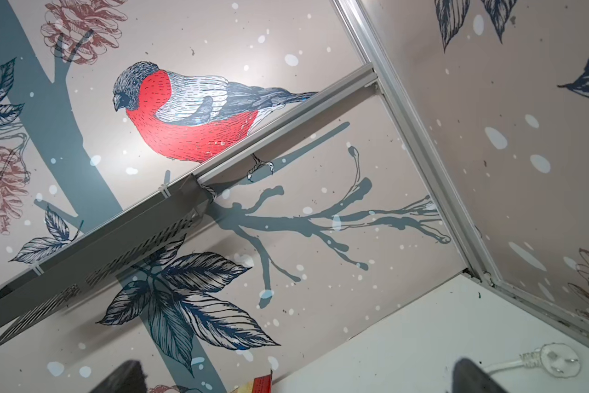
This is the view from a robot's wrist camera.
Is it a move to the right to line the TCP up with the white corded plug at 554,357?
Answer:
Yes
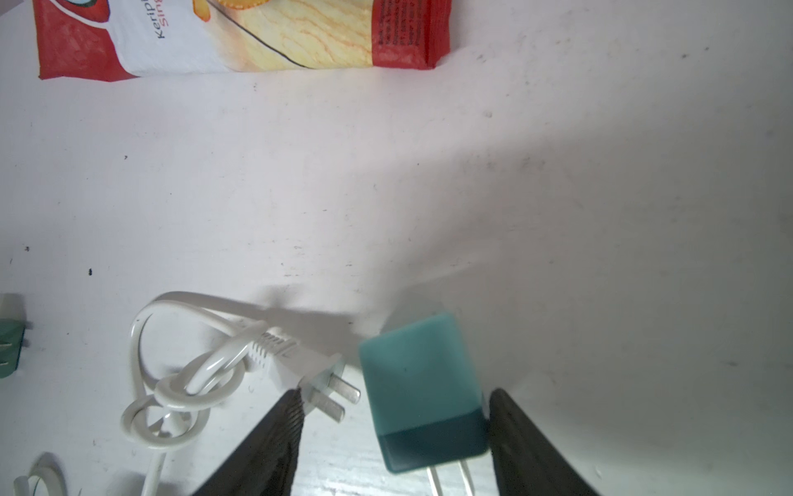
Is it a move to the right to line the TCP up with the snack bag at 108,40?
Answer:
No
